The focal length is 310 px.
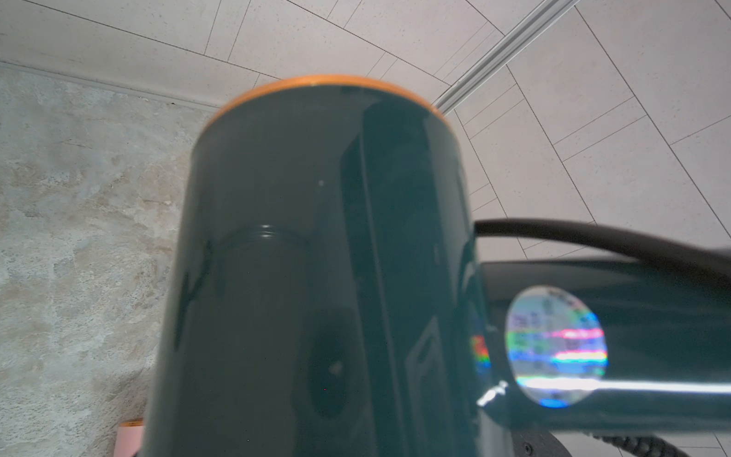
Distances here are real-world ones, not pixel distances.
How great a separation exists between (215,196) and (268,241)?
0.053 feet

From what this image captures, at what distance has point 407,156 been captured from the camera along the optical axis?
6.6cm

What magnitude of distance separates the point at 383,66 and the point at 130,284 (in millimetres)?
567

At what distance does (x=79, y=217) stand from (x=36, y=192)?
0.150 feet

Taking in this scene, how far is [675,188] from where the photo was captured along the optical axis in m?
0.59

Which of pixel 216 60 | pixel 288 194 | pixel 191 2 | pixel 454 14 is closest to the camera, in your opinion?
pixel 288 194

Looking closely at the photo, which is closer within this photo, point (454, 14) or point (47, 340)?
point (47, 340)

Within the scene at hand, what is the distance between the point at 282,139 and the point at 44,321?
37.4cm

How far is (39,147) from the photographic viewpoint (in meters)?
0.32

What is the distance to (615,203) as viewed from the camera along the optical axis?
637 mm

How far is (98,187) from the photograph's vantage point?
34.1cm

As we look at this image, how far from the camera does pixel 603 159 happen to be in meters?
0.65

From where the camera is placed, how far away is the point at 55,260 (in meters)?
0.29

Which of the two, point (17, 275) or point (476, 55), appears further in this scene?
point (476, 55)

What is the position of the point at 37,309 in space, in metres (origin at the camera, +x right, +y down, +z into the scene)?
(-0.321, 0.073, 0.265)

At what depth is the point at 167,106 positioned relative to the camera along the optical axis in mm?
448

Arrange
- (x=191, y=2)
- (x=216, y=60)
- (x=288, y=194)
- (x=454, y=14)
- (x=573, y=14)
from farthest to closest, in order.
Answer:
(x=573, y=14), (x=454, y=14), (x=216, y=60), (x=191, y=2), (x=288, y=194)

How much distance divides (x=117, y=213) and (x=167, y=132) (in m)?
0.14

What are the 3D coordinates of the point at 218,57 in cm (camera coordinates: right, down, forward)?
(-24.3, -26.1, 48.8)

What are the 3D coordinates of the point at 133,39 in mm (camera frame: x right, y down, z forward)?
(-328, -249, 406)

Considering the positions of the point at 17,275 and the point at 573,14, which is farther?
the point at 573,14

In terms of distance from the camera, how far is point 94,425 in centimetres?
26.3

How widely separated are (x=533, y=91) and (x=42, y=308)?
2.909 ft
